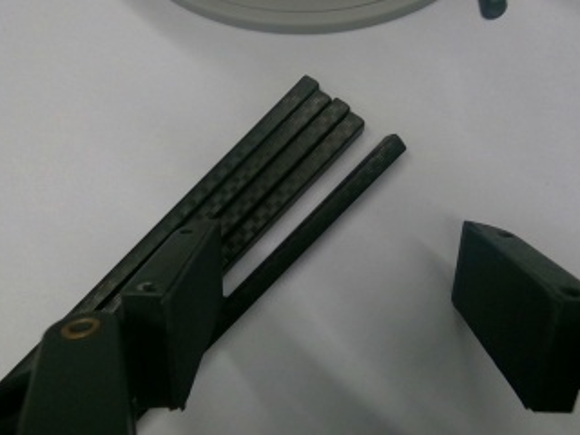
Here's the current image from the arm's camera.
Operator: Please compute the straight-line distance between the surface at (x=86, y=154) and the white table @ (x=53, y=136). No need to be exact.
Robot: ~14 mm.
Operator: Please tell me the depth of the surface at (x=446, y=142) as seen from the camera. No need to be exact.
Robot: ~121 mm.
Operator: How far from the camera would you say the white table @ (x=53, y=136) is? No need to be exact.
Robot: ~128 mm.
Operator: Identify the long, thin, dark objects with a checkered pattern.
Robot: They look like black chopsticks with a woven checkered pattern.
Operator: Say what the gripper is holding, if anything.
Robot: Nothing
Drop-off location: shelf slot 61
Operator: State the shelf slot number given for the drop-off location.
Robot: Slot 61
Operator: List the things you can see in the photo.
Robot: There are several dark checkered sticks, a rounded grey object, a small dark object at the top and black gripper fingers on a white surface.
